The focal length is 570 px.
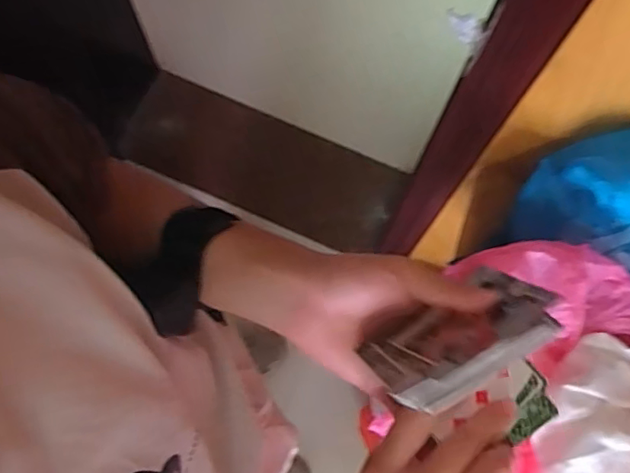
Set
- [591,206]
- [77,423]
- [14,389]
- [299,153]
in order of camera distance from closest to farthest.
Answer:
[14,389], [77,423], [591,206], [299,153]

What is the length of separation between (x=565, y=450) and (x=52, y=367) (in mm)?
452

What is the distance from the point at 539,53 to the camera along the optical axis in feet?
1.779

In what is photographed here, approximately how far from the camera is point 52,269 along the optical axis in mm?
245

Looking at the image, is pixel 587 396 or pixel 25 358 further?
pixel 587 396

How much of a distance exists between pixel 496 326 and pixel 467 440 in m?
0.063

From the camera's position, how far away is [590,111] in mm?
563

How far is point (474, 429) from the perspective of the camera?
0.311 m

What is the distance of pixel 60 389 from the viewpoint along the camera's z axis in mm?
244

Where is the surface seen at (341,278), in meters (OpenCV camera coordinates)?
(0.015, 0.024, 0.327)

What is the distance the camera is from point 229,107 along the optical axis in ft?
5.066

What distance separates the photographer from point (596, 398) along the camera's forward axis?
534 mm

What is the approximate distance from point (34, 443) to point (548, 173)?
56.5 centimetres

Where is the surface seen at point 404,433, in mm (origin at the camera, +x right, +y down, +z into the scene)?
(48, 105, 306)

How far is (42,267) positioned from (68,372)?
0.048 metres

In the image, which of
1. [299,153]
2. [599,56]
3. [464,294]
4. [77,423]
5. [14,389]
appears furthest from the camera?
[299,153]

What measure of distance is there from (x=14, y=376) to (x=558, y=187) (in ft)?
1.851

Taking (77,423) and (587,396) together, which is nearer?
(77,423)

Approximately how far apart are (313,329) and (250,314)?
0.140 feet

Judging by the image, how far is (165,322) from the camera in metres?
0.325

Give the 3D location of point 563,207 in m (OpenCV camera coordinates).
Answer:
(0.275, -0.032, 0.628)

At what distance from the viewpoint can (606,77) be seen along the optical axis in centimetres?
51.5

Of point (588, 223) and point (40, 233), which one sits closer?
point (40, 233)
